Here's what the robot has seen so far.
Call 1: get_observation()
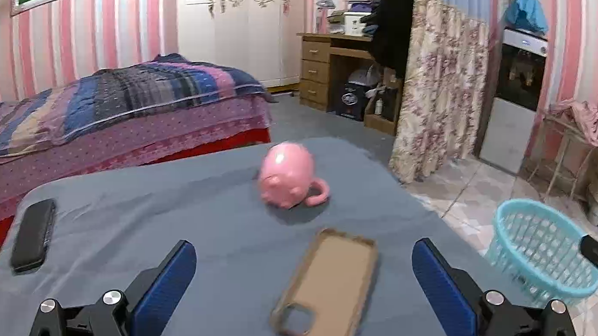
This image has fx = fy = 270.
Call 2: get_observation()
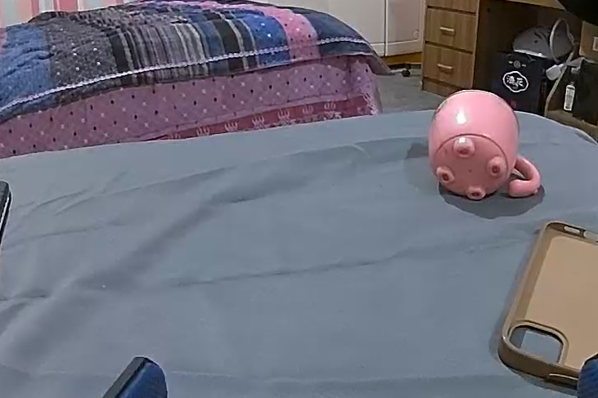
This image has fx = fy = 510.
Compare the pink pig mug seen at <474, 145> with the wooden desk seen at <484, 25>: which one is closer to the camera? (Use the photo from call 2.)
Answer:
the pink pig mug
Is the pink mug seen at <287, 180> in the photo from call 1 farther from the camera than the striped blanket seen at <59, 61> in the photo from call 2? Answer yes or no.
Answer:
no
